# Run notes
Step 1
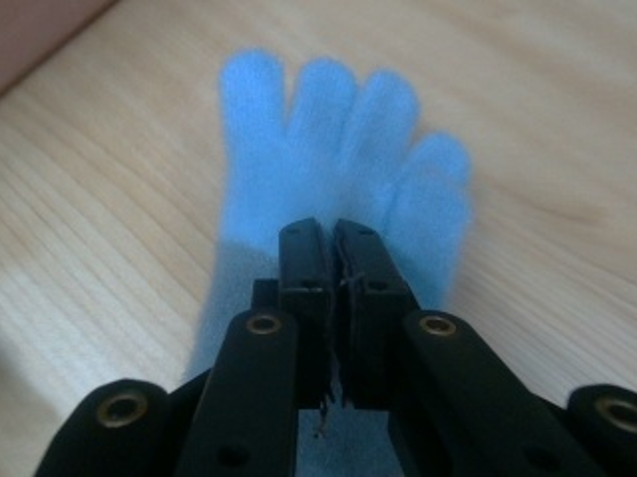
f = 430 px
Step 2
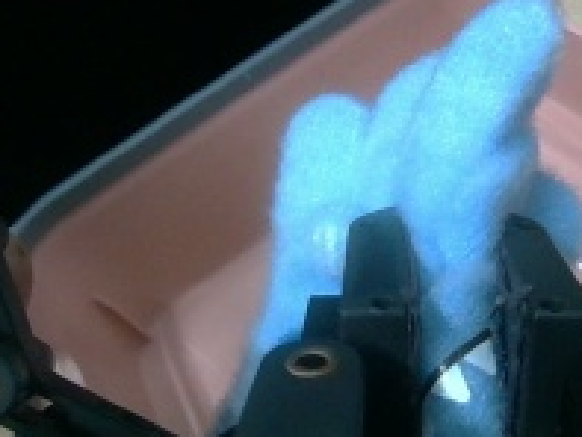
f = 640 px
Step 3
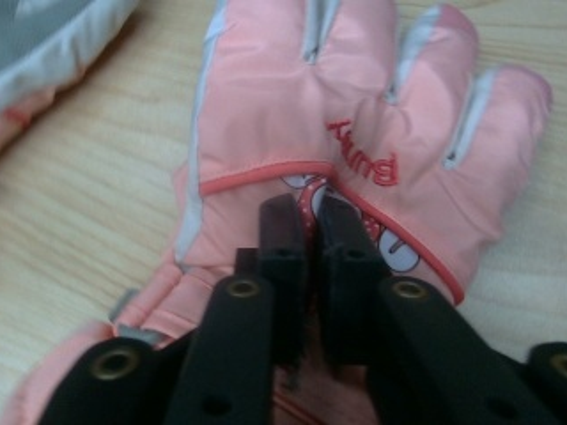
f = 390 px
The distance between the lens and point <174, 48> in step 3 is 175 mm.
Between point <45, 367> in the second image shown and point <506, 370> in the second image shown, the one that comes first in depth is point <506, 370> in the second image shown.
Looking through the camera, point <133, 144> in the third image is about 155 mm away.
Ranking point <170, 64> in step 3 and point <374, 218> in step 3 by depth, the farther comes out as point <170, 64> in step 3.
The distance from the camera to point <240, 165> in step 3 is 99 mm.
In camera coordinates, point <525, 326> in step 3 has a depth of 117 mm.
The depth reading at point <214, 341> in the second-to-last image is 318 mm.
